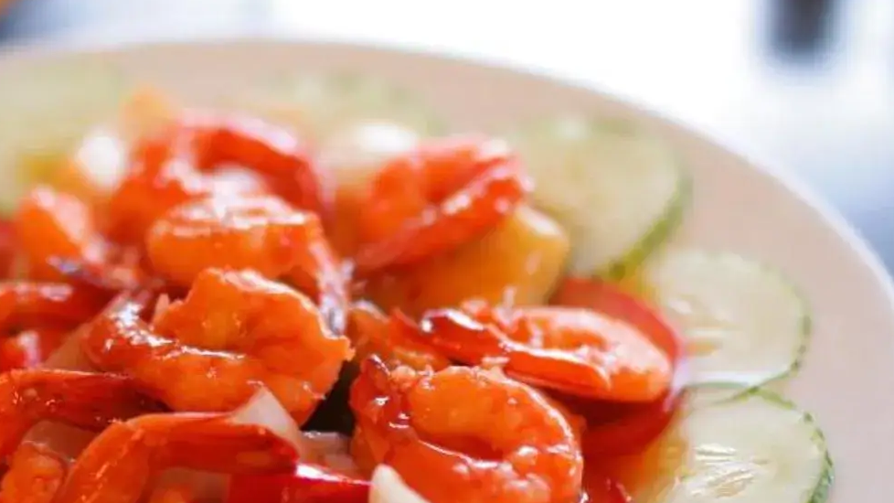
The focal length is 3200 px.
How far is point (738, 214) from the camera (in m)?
0.585
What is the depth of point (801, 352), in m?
0.545
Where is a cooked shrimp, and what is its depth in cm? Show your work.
Pixel: (222, 345)
Opposite edges: (87, 337), (349, 352)
Apparent size = √((349 - 87)² + (352 - 337)²) = 262 px
Actual size ≈ 4.3 cm
Depth = focal length · actual size / apparent size = 3200 · 4.3 / 262 = 52.5 cm
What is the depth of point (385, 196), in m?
0.582
